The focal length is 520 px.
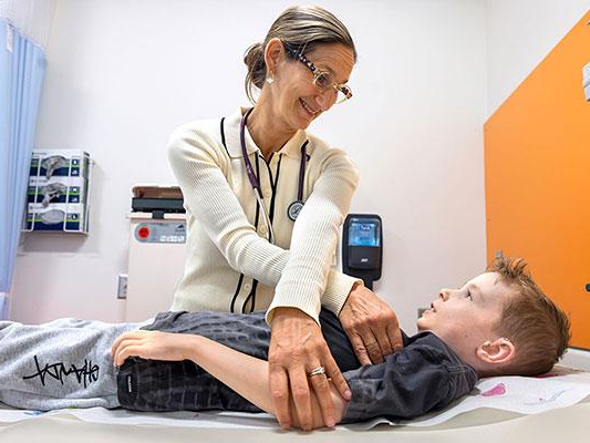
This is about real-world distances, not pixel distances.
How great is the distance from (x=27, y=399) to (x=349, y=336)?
0.64 meters

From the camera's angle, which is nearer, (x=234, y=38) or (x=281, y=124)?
(x=281, y=124)

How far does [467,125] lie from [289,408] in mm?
2390

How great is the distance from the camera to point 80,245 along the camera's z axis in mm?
2889

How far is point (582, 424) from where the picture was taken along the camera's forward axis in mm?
782

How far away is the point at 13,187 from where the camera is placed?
8.82 ft

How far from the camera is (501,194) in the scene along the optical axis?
2560 millimetres

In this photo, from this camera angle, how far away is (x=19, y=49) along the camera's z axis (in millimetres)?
2705

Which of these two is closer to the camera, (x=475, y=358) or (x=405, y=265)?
(x=475, y=358)

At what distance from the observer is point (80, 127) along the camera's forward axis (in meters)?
2.97

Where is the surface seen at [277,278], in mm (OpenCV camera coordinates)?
(-37, 120, 1101)

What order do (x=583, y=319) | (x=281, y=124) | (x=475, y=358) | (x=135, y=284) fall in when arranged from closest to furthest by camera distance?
(x=475, y=358) → (x=281, y=124) → (x=583, y=319) → (x=135, y=284)

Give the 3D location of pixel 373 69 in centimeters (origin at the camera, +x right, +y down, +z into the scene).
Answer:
(44, -85, 293)

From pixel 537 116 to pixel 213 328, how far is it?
1733 mm

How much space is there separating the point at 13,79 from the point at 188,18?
3.25 ft

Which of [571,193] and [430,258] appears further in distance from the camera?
[430,258]

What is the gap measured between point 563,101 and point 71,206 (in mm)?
2396

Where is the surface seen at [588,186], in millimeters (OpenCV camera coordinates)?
(951, -113, 1689)

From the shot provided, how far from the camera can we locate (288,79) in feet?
4.23

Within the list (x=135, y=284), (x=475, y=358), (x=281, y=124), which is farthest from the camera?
(x=135, y=284)

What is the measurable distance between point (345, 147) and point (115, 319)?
1.55 metres

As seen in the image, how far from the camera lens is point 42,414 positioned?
938 millimetres

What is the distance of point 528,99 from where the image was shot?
2262mm
